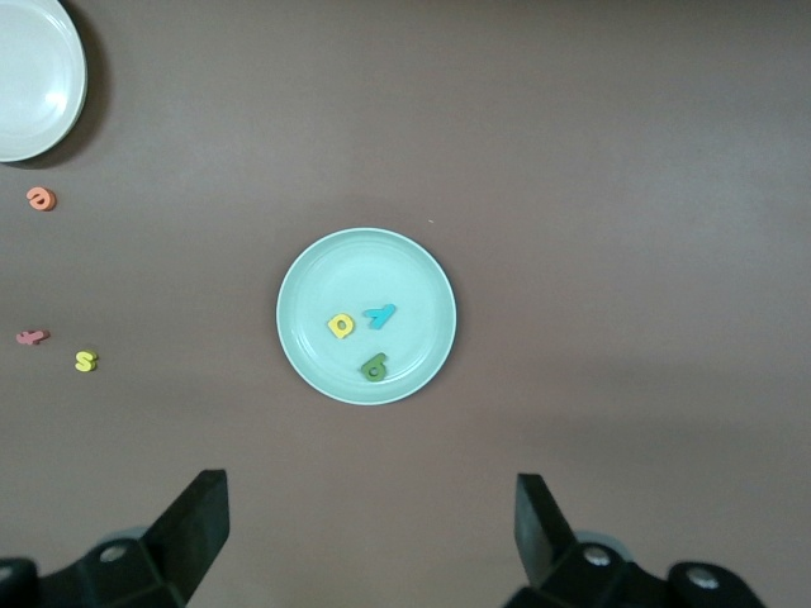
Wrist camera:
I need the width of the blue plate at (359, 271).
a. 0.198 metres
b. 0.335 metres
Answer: a
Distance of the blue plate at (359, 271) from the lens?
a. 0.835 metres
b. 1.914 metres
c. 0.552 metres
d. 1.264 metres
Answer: c
